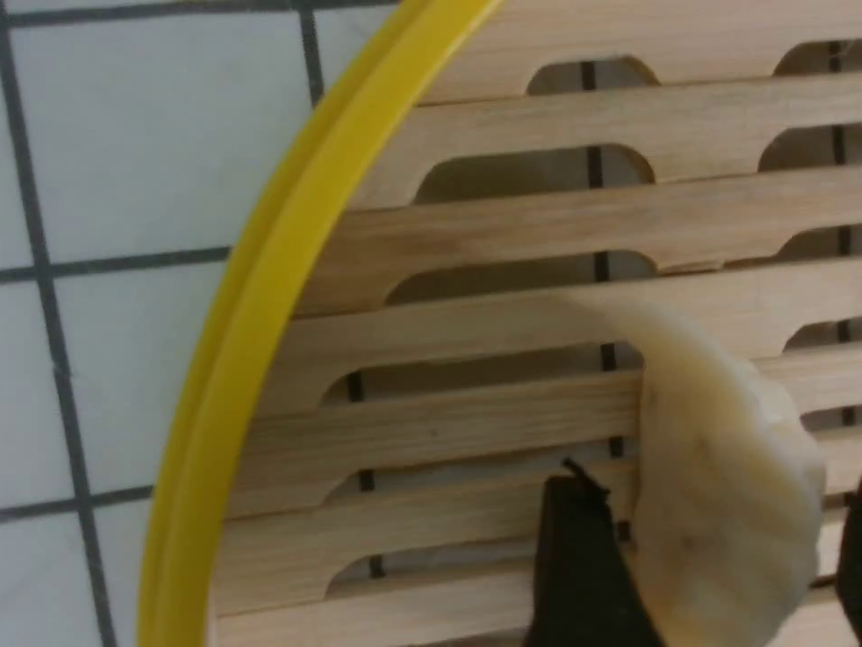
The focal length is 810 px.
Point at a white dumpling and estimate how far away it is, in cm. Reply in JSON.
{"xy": [733, 470], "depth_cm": 11.0}
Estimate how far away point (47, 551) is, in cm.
14.0
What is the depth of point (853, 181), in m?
0.129
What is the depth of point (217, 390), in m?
0.080
